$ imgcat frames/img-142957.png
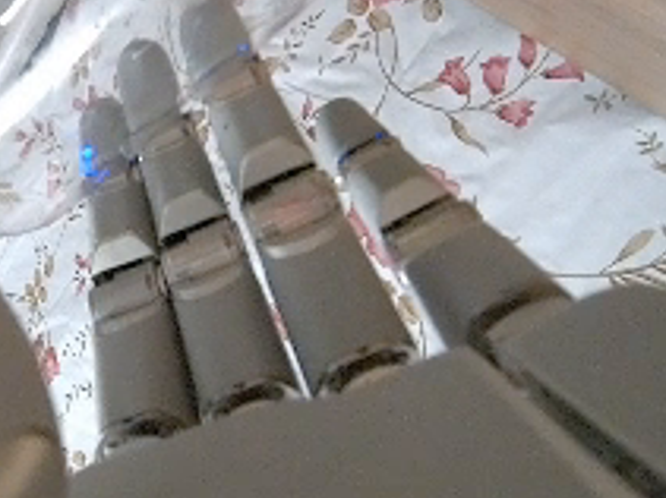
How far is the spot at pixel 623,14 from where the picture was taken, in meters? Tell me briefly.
Somewhere near 0.376 m.
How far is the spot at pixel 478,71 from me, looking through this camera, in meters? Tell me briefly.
That's 0.576 m.
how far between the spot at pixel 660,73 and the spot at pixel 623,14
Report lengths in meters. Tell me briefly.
Best guess: 0.063 m.
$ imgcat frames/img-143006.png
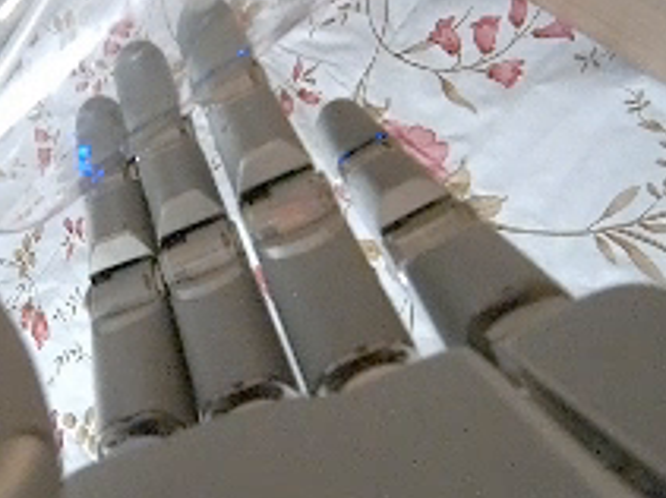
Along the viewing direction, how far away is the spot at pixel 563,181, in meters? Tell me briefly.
Its depth is about 0.537 m.
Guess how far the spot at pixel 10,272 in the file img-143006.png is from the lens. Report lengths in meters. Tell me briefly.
I'd say 0.777 m.
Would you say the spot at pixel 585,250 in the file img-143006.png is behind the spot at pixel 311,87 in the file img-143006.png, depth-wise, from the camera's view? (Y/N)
N
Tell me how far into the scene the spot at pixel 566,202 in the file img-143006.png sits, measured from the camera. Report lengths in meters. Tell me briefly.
0.536 m.
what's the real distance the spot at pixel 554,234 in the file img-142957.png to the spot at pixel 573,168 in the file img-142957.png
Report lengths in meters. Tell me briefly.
Around 0.042 m.
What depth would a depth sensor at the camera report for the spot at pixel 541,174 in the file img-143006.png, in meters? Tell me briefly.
It's 0.543 m away.
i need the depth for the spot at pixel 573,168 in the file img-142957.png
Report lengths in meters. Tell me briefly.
It's roughly 0.539 m from the lens.
